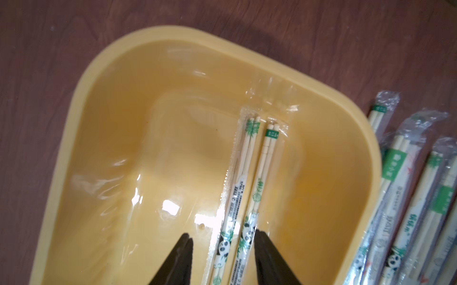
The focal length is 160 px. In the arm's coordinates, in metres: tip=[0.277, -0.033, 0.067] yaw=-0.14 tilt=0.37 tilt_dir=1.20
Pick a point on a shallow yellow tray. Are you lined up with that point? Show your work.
Shallow yellow tray: pixel (175, 122)
Going straight down, the gripper lands at: (220, 196)
Error right in the image ≈ -0.038 m
Error up in the image ≈ 0.064 m
Image right, in the arm's axes = (cos(yaw), sin(yaw)) = (cos(-0.14), sin(-0.14)) = (0.990, -0.140)
Image up, in the arm's axes = (-sin(yaw), cos(yaw)) = (0.140, 0.990)
Move = error right · image right + error up · image up = -0.038 · (0.990, -0.140) + 0.064 · (0.140, 0.990) = (-0.029, 0.069) m
Goal = tip + move = (0.277, -0.033) + (-0.029, 0.069) = (0.248, 0.036) m
Length of the move = √((-0.029)² + 0.069²) = 0.075 m
Lined up (within 0.02 m)? 0.075 ≥ 0.02, so no
